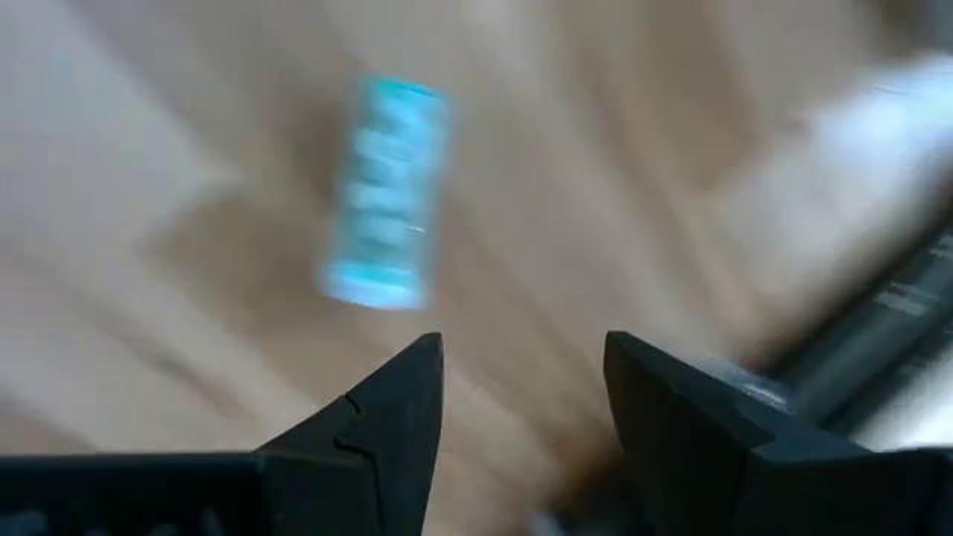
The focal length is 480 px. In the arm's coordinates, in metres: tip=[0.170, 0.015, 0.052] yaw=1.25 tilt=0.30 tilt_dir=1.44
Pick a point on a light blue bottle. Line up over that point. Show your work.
Light blue bottle: pixel (375, 277)
Where the gripper would land: (459, 265)
Gap right in the image ≈ -0.029 m
Gap up in the image ≈ 0.000 m
Image right, in the arm's axes = (cos(yaw), sin(yaw)) = (cos(1.25), sin(1.25)) = (0.315, 0.949)
Image up, in the arm's axes = (-sin(yaw), cos(yaw)) = (-0.949, 0.315)
Move = gap right × image right + gap up × image up = -0.029 × (0.315, 0.949) + 0.000 × (-0.949, 0.315) = (-0.009, -0.028) m
Goal = tip + move = (0.170, 0.015) + (-0.009, -0.028) = (0.161, -0.013) m
Length of the move = √((-0.009)² + (-0.028)²) = 0.029 m
Already lined up (within 0.02 m)? 0.029 ≥ 0.02, so no
